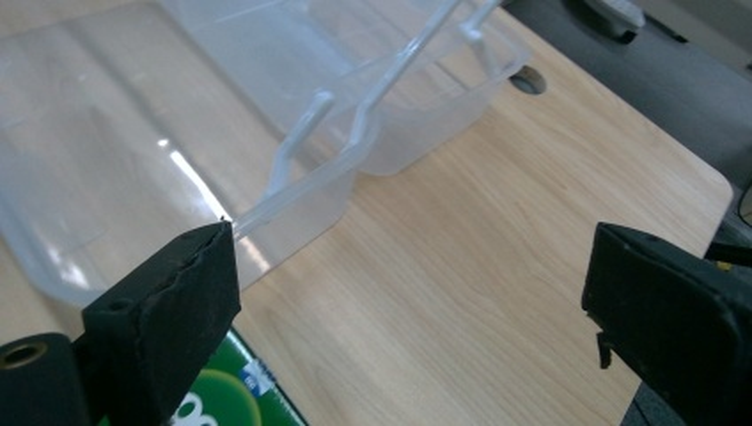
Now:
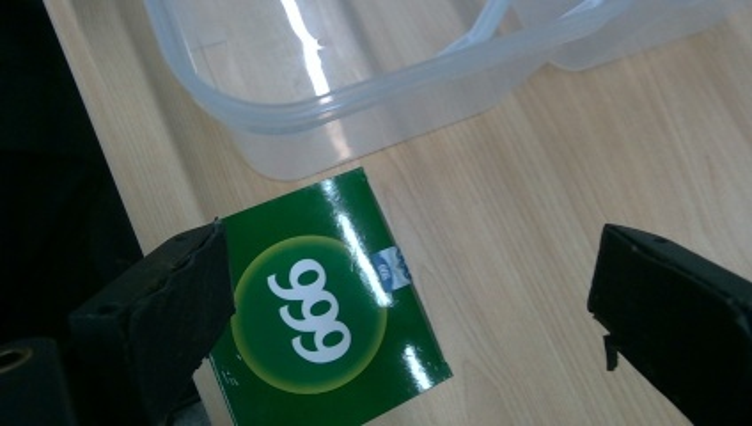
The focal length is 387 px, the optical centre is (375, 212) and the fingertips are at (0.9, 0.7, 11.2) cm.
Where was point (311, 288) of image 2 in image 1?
[189, 418]
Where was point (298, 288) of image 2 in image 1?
[179, 421]
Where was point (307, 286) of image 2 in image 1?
[186, 418]
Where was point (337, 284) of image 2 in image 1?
[214, 406]
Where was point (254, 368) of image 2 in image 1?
out of view
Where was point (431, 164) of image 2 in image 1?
[302, 278]
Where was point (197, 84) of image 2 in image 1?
[62, 286]
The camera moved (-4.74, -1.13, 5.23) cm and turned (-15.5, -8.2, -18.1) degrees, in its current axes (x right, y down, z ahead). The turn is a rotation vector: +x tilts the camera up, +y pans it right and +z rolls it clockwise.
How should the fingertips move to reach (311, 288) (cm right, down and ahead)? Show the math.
In image 1: (189, 418)
Lens distortion: small
Without the rotation = (189, 418) rotated by (15.5, 8.2, 18.1) degrees = (232, 243)
Disparity in x = 232 - 311 = -79 px
Pixels from centre = 232 - 375 = -143 px
Depth = (focal length × move right - pixels from centre × move ahead) / disparity = (387 × (-4.74) - (-143) × 5.23) / (-79) = (-1834.38 - (-747.89)) / (-79) = -1086.49 / (-79) = 13.8 cm
Right of the camera = (x - centre x) × depth / focal length = (311 - 375) × 13.8 / 387 = -2.3 cm
Down from the camera = (y - centre y) × depth / focal length = (288 - 212) × 13.8 / 387 = 2.7 cm
From the fingertips = (right, down, depth) - fingertips = (-2.3, 2.7, 13.8) - (0.9, 0.7, 11.2) = (-3.2, 2.0, 2.6) cm
Would closing now pinch that exact spot? no
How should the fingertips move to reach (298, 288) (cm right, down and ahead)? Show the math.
In image 1: (179, 421)
Lens distortion: small
Without the rotation = (179, 421) rotated by (15.5, 8.2, 18.1) degrees = (224, 242)
Disparity in x = 224 - 298 = -74 px
Pixels from centre = 224 - 375 = -151 px
Depth = (focal length × move right - pixels from centre × move ahead) / disparity = (387 × (-4.74) - (-151) × 5.23) / (-74) = (-1834.38 - (-789.73)) / (-74) = -1044.65 / (-74) = 14.1 cm
Right of the camera = (x - centre x) × depth / focal length = (298 - 375) × 14.1 / 387 = -2.8 cm
Down from the camera = (y - centre y) × depth / focal length = (288 - 212) × 14.1 / 387 = 2.8 cm
From the fingertips = (right, down, depth) - fingertips = (-2.8, 2.8, 14.1) - (0.9, 0.7, 11.2) = (-3.7, 2.1, 2.9) cm
Would closing now pinch that exact spot? no
